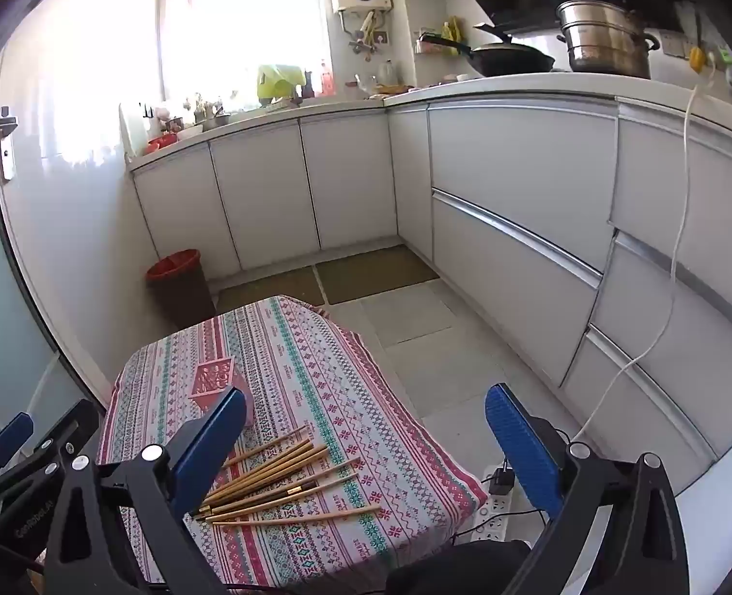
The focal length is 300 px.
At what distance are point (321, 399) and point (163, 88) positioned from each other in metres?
2.037

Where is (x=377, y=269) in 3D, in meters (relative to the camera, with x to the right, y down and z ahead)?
(0.052, -0.133, 1.395)

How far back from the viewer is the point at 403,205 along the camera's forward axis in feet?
4.400

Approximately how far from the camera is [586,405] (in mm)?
515

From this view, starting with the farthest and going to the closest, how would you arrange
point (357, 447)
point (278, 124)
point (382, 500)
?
1. point (278, 124)
2. point (357, 447)
3. point (382, 500)

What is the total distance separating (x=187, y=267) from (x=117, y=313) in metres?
0.346

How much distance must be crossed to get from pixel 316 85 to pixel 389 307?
1.441m

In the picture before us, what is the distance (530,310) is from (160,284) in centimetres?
128.4

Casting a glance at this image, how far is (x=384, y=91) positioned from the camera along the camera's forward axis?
1.273 m

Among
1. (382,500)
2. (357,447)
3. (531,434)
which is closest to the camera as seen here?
(531,434)

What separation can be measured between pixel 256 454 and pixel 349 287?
942mm

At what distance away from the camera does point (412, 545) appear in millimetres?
280

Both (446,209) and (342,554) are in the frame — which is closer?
(342,554)

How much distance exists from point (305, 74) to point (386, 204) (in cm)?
97.0

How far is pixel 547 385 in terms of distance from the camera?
2.314 ft

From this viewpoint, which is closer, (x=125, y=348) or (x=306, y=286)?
(x=125, y=348)

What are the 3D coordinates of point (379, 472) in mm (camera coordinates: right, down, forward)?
(18, 239, 359)

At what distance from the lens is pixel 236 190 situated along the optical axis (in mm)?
1170

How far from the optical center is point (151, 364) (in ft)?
1.938

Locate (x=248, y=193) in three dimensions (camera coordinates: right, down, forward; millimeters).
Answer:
(-517, -462, 1195)

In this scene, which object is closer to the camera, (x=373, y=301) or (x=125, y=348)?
(x=125, y=348)

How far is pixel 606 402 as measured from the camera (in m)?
0.441

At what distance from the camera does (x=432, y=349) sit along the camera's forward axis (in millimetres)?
919
